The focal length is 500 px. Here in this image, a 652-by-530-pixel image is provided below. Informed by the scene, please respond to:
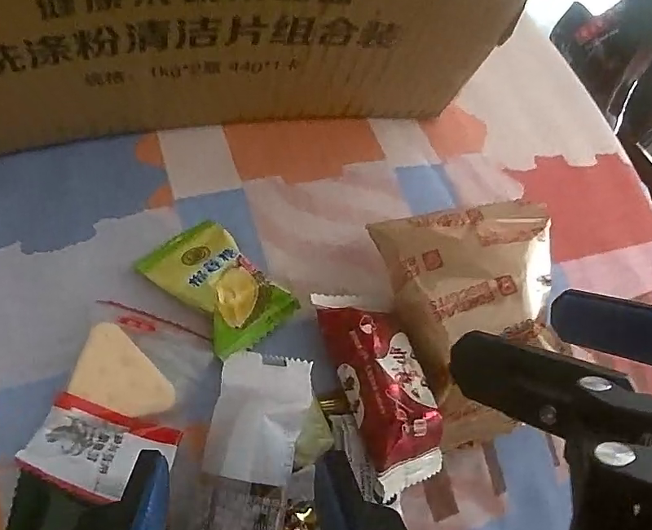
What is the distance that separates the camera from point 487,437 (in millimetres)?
159

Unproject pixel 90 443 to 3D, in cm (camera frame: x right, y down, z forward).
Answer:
(-6.4, 4.9, 12.0)

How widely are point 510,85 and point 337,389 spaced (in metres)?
0.200

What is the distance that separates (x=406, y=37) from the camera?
0.163 meters

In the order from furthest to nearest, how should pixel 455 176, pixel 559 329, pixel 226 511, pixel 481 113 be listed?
1. pixel 481 113
2. pixel 455 176
3. pixel 559 329
4. pixel 226 511

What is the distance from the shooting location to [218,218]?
0.571 feet

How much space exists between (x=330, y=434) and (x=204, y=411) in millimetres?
39

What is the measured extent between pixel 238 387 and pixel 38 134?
118mm

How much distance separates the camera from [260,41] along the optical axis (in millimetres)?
151

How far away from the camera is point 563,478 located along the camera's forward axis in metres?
0.170

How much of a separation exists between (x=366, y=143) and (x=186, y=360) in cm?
11.6

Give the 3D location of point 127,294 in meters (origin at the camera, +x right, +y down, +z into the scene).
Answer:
(-0.064, 0.009, 0.154)

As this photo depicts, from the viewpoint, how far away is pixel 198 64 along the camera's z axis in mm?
154

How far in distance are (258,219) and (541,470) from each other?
0.142m

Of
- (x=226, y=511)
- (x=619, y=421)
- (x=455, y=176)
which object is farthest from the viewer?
(x=455, y=176)

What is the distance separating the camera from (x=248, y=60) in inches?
6.23

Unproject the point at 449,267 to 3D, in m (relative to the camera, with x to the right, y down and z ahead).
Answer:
(0.039, 0.000, 0.157)

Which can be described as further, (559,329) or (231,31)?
(559,329)

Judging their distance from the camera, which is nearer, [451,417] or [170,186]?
[451,417]

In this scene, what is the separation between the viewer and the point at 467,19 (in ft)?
0.520

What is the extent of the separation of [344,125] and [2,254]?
144 mm

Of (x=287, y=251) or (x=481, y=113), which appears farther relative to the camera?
(x=481, y=113)

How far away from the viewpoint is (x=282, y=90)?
0.589ft
